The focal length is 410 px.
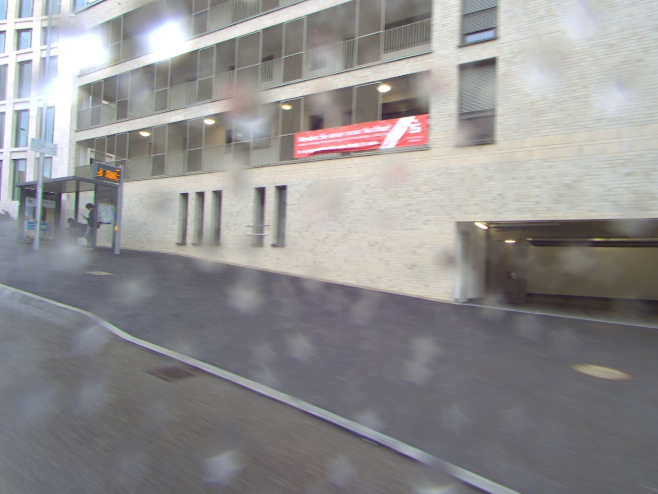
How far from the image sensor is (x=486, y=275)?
1576 cm

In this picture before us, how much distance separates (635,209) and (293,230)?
10.3 meters

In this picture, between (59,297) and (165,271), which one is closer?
(59,297)

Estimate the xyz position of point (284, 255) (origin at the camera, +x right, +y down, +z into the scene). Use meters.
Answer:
(-1.60, 0.32, 14.93)

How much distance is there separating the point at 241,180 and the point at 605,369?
13627 mm

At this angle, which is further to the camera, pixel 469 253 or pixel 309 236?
pixel 309 236

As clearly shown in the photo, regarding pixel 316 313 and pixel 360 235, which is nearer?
pixel 316 313

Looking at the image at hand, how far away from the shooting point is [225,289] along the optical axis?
10.6m

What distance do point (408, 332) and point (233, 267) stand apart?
391 inches

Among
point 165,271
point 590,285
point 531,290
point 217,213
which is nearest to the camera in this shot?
point 165,271

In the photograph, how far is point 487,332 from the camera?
7.87 m

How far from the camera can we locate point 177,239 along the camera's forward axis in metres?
18.1

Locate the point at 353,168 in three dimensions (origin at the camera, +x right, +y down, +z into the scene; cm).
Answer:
(83, -251, 1362)

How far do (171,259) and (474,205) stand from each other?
11082 millimetres

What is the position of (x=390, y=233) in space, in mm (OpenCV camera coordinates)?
(1964, -406, 12770)

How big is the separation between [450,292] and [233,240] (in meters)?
8.79

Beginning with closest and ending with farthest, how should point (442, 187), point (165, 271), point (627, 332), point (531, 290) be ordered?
1. point (627, 332)
2. point (442, 187)
3. point (165, 271)
4. point (531, 290)

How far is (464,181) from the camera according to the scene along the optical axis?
458 inches

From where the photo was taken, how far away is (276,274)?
14441 millimetres

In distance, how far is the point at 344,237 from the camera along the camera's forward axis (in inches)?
538

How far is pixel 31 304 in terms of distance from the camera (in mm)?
7390

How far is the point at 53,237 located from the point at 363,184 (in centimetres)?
1507

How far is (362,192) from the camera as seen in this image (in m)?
13.4
